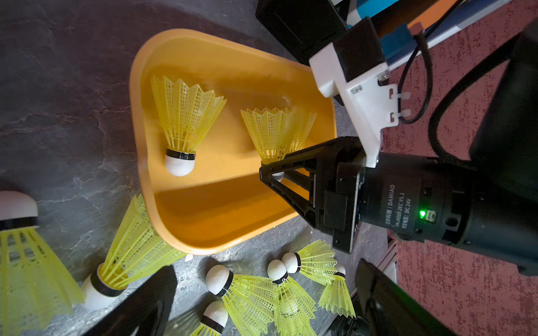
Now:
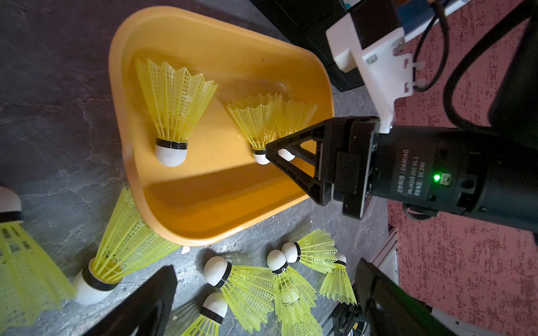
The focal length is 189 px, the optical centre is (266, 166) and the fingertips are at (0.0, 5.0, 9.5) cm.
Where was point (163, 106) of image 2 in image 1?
[175, 119]
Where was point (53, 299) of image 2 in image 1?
[64, 304]
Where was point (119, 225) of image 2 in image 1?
[129, 232]
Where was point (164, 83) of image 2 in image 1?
[178, 98]
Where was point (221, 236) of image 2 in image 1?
[225, 245]
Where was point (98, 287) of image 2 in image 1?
[105, 293]
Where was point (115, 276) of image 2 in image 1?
[122, 282]
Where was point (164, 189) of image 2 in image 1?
[171, 197]
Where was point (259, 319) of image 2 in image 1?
[259, 330]
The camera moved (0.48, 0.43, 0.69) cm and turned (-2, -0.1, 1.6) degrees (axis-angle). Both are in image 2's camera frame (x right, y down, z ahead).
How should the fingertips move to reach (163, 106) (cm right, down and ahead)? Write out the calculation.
Match in image 1: (175, 119)
Lens distortion: small
With the camera's turn undone = (175, 119) rotated by (2, 0.1, -1.6) degrees = (173, 115)
Parallax in x = 173 - 163 = 10 px
Pixels from centre = 173 - 266 = -93 px
Depth = (focal length * move right - pixels from centre * move ahead) / parallax = (189 * 0.48 - (-93) * 0.69) / 10 = (90.72 - (-64.17)) / 10 = 154.89 / 10 = 15.5 cm
Right of the camera: about -8.4 cm
Down from the camera: about -4.7 cm
From the fingertips = (right, down, depth) - fingertips = (-8.4, -4.7, 15.5) - (0.0, 5.0, 9.5) = (-8.4, -9.7, 6.0) cm
Is that point where the fingertips would close? no
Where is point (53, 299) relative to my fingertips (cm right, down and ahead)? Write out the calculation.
Match in image 1: (64, 304)
Lens distortion: small
With the camera's turn undone = (64, 304) rotated by (2, 0.1, -1.6) degrees = (73, 299)
Parallax in x = 73 - 53 = 20 px
Pixels from centre = 73 - 266 = -193 px
Depth = (focal length * move right - pixels from centre * move ahead) / parallax = (189 * 0.48 - (-193) * 0.69) / 20 = (90.72 - (-133.17)) / 20 = 223.89 / 20 = 11.2 cm
Right of the camera: about -12.7 cm
Down from the camera: about 7.4 cm
From the fingertips = (right, down, depth) - fingertips = (-12.7, 7.4, 11.2) - (0.0, 5.0, 9.5) = (-12.7, 2.4, 1.7) cm
Is that point where the fingertips would close? no
